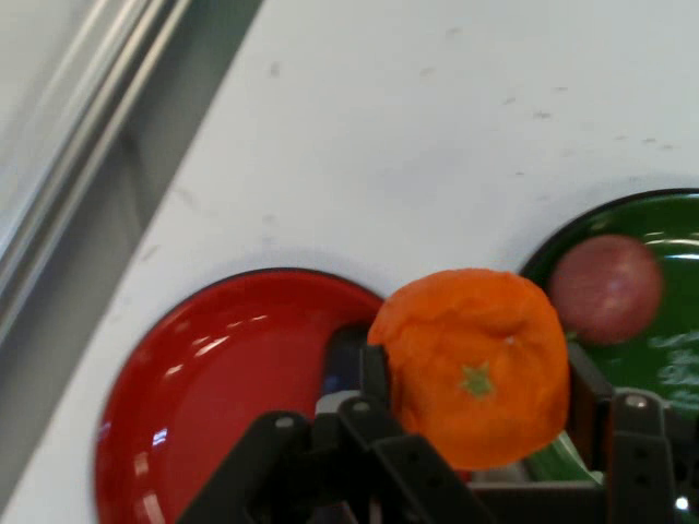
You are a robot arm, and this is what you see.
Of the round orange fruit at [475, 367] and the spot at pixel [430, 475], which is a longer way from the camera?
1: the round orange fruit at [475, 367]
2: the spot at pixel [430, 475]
1

